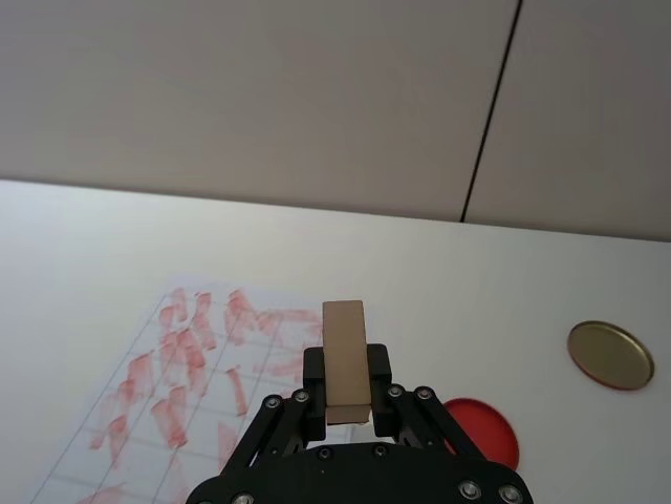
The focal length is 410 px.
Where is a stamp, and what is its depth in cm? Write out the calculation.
Location: (344, 357)
Edges: (343, 300), (349, 422)
Apparent size = √((349 - 343)² + (422 - 300)²) = 122 px
Real size ≈ 4.8 cm
Depth = focal length · real size / apparent size = 410 · 4.8 / 122 = 16.1 cm
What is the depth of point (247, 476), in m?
0.104
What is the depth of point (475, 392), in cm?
32.7
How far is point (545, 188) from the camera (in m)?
0.440
